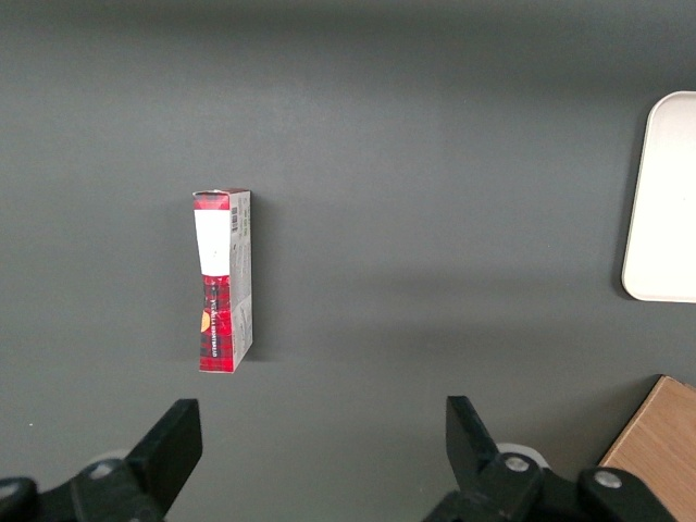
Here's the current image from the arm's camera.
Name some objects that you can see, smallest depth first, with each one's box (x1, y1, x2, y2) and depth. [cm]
- red and white box: [194, 188, 252, 373], 43.3 cm
- brown wooden block: [600, 376, 696, 522], 54.4 cm
- white tray: [623, 91, 696, 302], 54.5 cm

